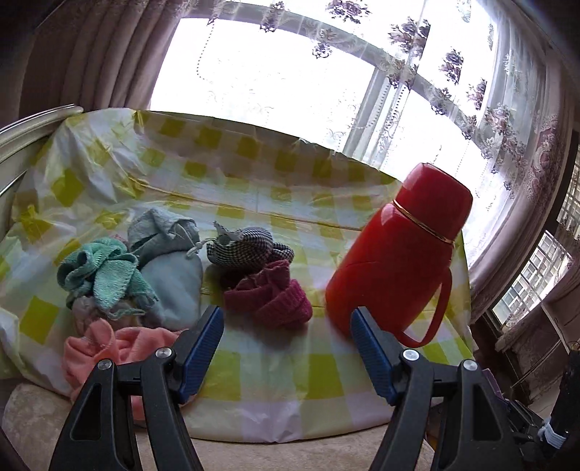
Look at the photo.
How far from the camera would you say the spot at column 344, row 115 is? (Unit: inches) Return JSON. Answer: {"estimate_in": 25}
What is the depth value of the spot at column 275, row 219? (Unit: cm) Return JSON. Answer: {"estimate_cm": 48}
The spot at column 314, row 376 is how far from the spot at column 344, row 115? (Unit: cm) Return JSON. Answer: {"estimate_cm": 75}
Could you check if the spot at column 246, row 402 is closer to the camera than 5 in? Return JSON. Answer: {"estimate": false}
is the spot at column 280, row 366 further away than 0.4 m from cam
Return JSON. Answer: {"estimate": false}
